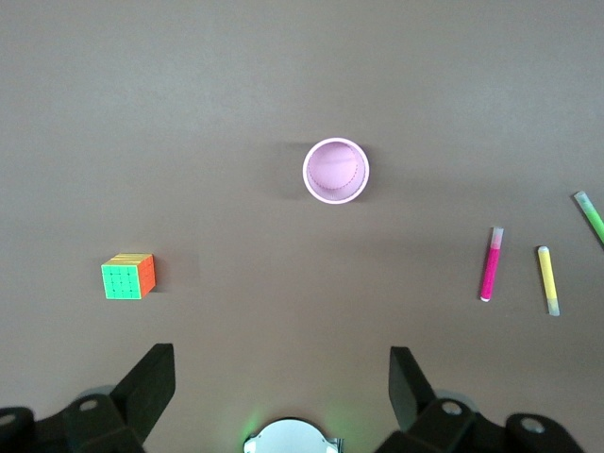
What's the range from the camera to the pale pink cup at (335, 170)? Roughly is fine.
59 centimeters
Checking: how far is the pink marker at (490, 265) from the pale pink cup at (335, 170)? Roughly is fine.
31 centimeters
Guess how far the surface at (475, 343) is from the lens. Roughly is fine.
67 centimeters
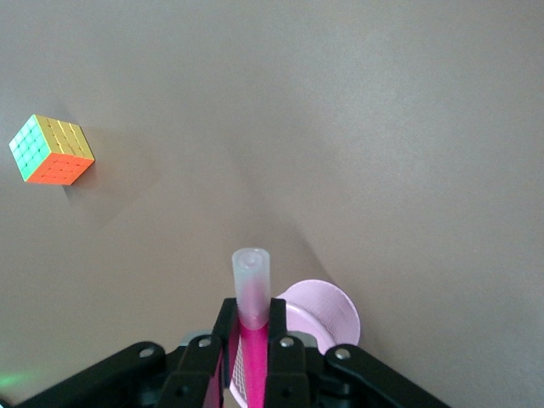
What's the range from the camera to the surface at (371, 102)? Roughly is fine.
29 centimeters
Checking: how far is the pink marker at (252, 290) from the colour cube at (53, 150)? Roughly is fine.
36 centimeters
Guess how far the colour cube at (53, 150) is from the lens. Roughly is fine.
38 centimeters
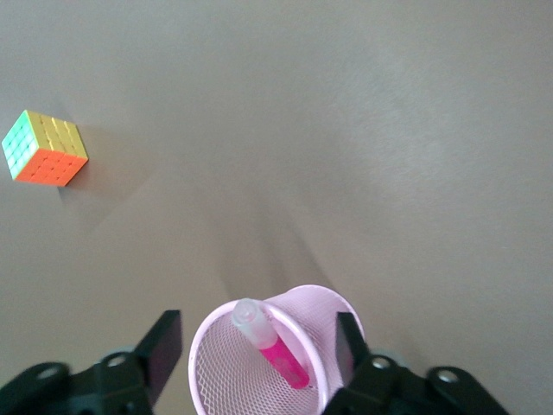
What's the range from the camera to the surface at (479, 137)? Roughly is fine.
23 centimeters
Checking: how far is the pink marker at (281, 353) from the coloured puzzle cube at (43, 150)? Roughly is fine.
35 centimeters
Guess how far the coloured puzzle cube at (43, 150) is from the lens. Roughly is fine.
37 centimeters
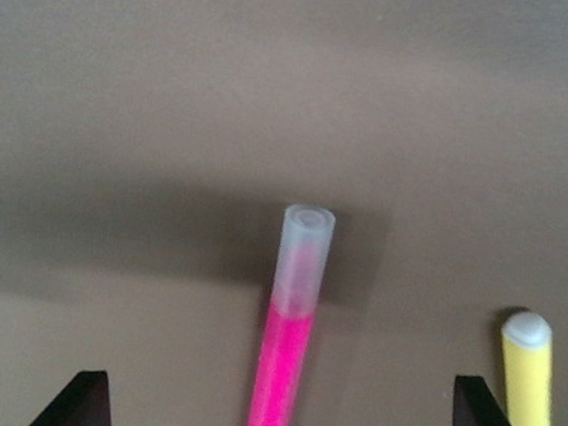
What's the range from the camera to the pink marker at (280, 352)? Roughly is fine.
21 centimeters
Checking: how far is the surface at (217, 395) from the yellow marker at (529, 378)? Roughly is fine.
12 centimeters
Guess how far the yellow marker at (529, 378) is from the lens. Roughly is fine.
21 centimeters
